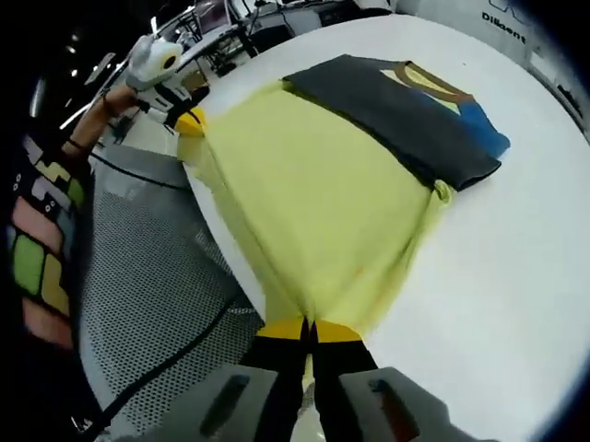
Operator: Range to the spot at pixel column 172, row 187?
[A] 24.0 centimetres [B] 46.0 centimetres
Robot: A
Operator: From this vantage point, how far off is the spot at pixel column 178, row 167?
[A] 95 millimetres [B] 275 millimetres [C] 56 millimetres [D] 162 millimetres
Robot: B
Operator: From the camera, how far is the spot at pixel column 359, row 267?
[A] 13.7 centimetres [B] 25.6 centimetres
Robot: A
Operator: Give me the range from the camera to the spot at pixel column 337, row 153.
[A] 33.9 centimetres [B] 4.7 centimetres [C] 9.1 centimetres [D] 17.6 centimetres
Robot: D
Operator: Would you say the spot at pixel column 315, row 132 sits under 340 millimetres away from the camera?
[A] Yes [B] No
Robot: A
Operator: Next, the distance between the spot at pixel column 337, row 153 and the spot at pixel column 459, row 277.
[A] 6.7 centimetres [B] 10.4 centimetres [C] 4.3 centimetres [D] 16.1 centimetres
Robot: D
